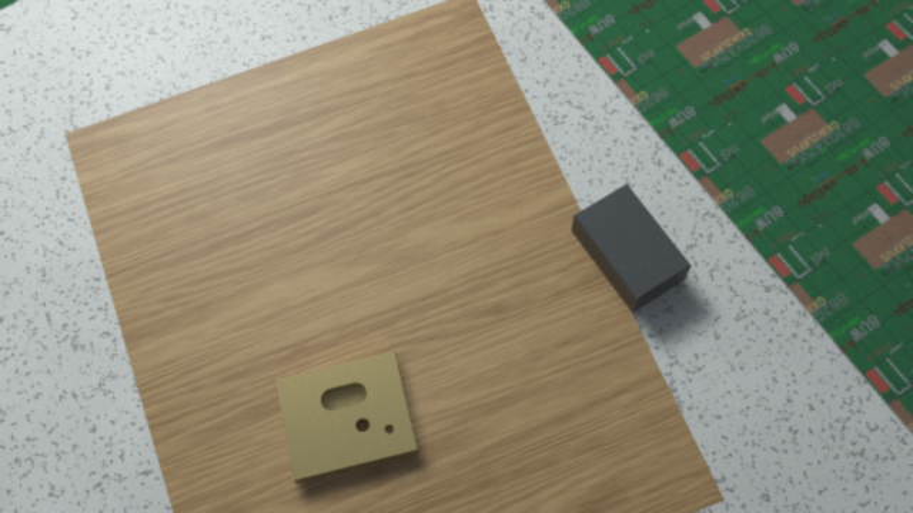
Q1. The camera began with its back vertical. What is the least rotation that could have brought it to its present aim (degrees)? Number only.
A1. 67

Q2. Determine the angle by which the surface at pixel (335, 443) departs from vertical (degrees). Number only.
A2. 90

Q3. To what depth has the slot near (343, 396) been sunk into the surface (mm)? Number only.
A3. 9

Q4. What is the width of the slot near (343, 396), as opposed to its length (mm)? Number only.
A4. 15

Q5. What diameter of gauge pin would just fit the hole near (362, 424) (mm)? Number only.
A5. 9

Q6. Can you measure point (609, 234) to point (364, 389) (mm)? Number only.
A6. 197

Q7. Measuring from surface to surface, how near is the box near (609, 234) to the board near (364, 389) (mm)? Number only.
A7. 152

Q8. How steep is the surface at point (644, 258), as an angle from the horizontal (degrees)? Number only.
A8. 0

